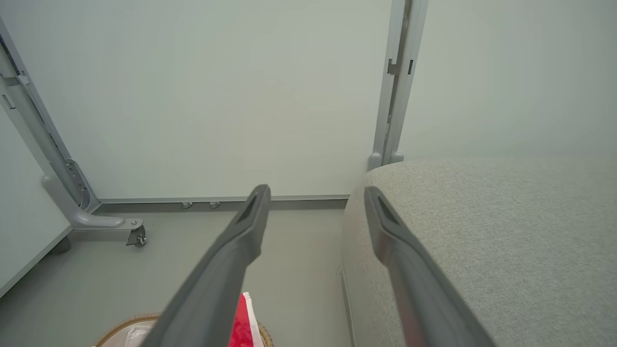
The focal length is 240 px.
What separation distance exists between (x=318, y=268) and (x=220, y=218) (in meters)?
0.398

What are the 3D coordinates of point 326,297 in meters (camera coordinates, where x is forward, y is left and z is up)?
(0.575, -0.045, -0.305)

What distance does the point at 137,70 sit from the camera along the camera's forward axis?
602 millimetres

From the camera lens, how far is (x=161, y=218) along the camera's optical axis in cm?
83.9

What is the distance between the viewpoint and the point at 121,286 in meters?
0.607

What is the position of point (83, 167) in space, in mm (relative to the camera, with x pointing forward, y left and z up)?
(738, 727, 17)

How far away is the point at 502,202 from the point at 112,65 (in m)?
0.882

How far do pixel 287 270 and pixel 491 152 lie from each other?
2.365 feet

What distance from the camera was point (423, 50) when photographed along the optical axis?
594mm

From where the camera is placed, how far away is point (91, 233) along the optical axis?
0.753 metres

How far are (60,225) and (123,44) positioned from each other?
0.543 m

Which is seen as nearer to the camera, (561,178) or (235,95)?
(561,178)

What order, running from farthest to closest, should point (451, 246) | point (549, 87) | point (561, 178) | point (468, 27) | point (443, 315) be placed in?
point (549, 87) > point (468, 27) > point (561, 178) > point (451, 246) > point (443, 315)

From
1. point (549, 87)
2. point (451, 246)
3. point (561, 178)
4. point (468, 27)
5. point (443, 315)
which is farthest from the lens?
point (549, 87)

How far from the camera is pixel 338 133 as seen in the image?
70.1 centimetres

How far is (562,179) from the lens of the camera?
35.4cm

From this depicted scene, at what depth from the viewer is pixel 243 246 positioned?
8.2cm

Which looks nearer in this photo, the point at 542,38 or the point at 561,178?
the point at 561,178

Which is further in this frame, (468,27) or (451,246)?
(468,27)

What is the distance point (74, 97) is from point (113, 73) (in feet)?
0.485

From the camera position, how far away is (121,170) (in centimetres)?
74.9

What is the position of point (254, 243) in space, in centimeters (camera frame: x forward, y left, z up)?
(8.7, 2.0, -2.6)

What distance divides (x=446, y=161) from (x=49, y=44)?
97.5 cm
